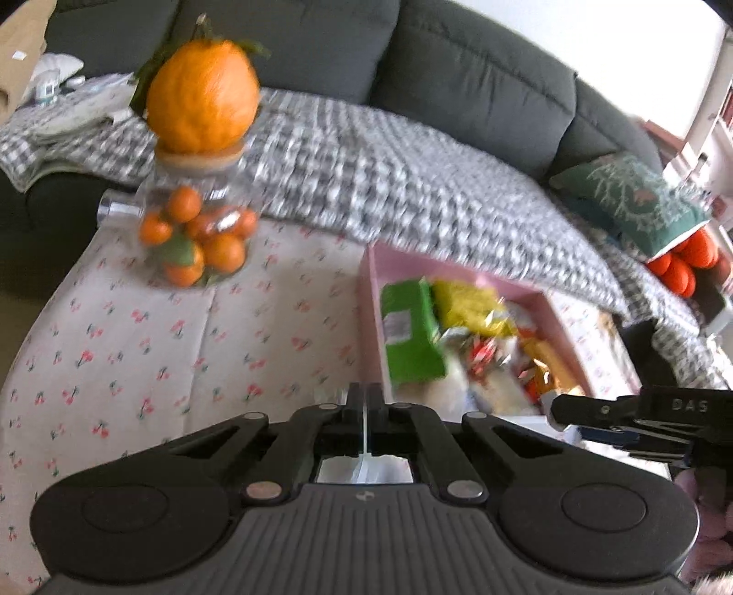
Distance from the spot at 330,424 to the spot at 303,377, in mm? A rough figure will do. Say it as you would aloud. One hundred eighty-three millimetres.
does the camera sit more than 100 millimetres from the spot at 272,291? Yes.
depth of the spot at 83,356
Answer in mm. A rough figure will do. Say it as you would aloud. Two hundred nine millimetres.
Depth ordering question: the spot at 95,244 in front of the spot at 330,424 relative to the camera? No.
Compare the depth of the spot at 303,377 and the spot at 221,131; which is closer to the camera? The spot at 221,131.
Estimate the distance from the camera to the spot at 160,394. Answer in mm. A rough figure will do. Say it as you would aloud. Two hundred nineteen millimetres.
